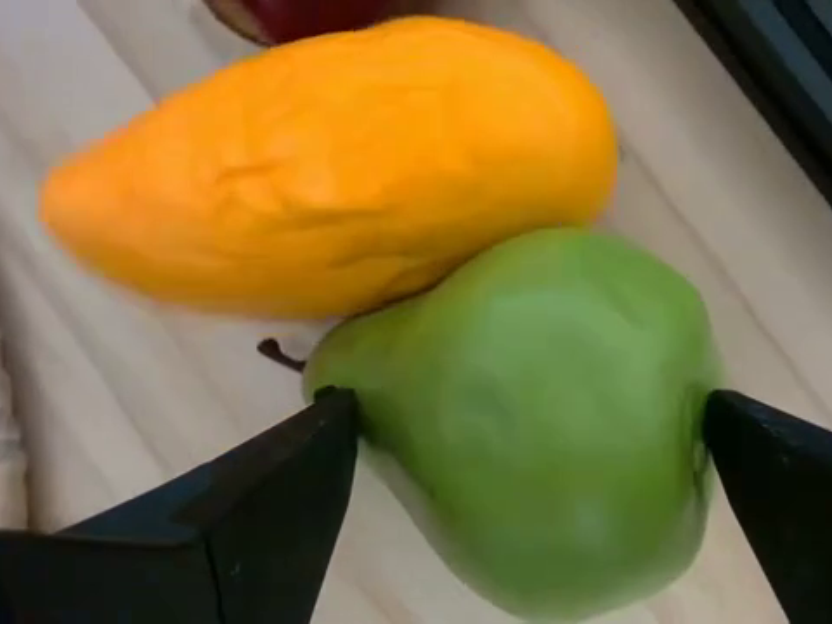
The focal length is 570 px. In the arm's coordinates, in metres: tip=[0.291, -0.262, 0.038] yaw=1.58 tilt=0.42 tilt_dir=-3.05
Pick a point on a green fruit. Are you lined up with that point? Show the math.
Green fruit: pixel (533, 380)
Going straight down, the gripper lands at: (544, 409)
Offset right in the image: about -0.003 m
Offset up in the image: about 0.007 m
Image right, in the arm's axes = (cos(yaw), sin(yaw)) = (cos(1.58), sin(1.58)) = (-0.009, 1.000)
Image up, in the arm's axes = (-sin(yaw), cos(yaw)) = (-1.000, -0.009)
Move = offset right * image right + offset up * image up = -0.003 * (-0.009, 1.000) + 0.007 * (-1.000, -0.009) = (-0.007, -0.003) m
Target = tip + move = (0.291, -0.262) + (-0.007, -0.003) = (0.284, -0.265) m
Length of the move = sqrt((-0.007)^2 + (-0.003)^2) = 0.008 m
Lined up (within 0.02 m)? 0.008 < 0.02, so yes
